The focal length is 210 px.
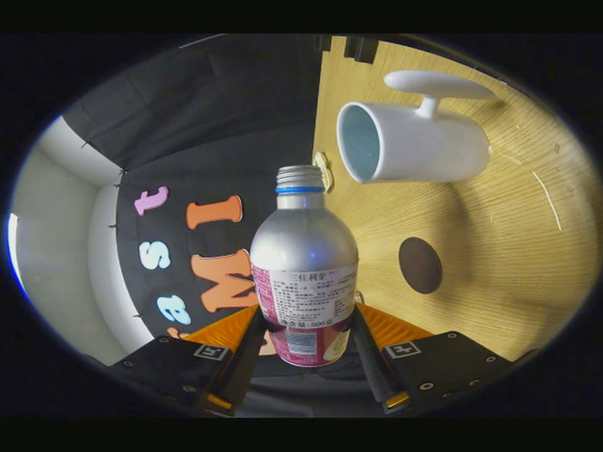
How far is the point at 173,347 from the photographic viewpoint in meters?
0.07

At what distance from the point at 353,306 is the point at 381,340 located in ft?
0.13

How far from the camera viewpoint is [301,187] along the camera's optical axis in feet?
0.36

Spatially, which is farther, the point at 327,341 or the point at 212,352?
the point at 327,341

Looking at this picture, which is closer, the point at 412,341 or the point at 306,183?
the point at 412,341

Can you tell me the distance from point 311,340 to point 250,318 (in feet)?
0.14

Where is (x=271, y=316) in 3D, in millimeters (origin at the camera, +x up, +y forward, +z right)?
(-62, 113, -18)

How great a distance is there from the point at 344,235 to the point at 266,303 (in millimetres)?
64

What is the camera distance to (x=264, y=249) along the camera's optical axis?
10.6 centimetres

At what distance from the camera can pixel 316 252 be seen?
99mm

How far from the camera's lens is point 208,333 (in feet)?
0.30

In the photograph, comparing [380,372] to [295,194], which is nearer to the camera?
[380,372]

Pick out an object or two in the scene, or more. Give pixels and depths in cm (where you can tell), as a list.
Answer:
- silver metal bottle [304, 264]: 9.8 cm
- light wood-grain table [497, 251]
- round dark brown coaster [420, 265]
- tall white ceramic cup [412, 143]

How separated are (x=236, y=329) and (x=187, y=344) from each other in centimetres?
3.4

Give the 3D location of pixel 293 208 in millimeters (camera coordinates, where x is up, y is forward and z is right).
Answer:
(11, 111, -4)

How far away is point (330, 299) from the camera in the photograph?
104 mm

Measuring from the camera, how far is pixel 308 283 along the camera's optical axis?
0.10 m

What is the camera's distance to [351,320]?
125 mm
